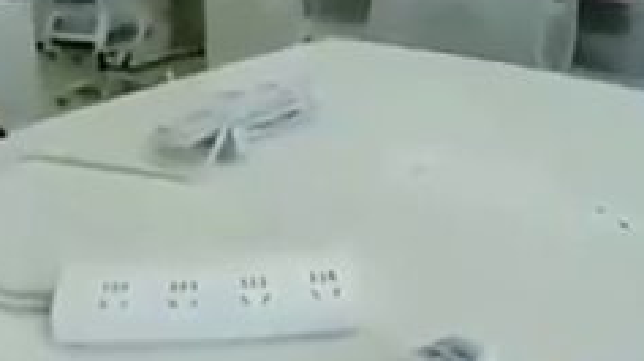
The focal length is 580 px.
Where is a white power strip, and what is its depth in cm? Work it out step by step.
Pixel: (283, 297)
Opposite edges: (51, 307), (358, 294)
Span in pixels = √((358 − 51)² + (307 − 294)²) = 307 px
Actual span ≈ 19.5 cm
Depth = focal length × actual span / span in pixels = 580 × 19.5 / 307 = 36.8 cm
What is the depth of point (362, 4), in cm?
198.2
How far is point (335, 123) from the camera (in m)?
0.72
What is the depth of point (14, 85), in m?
2.19
